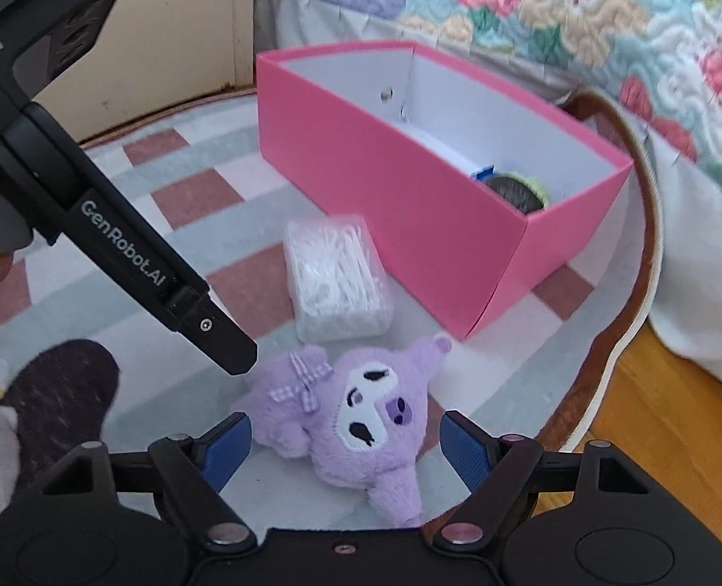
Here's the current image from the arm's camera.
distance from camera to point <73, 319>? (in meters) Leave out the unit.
0.236
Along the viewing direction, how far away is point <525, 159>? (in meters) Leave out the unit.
0.371
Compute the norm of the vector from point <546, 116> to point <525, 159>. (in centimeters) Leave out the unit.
5.6
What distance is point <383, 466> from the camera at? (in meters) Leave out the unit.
0.171
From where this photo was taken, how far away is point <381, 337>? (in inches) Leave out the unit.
10.3
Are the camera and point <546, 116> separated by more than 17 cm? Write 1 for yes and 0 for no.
1
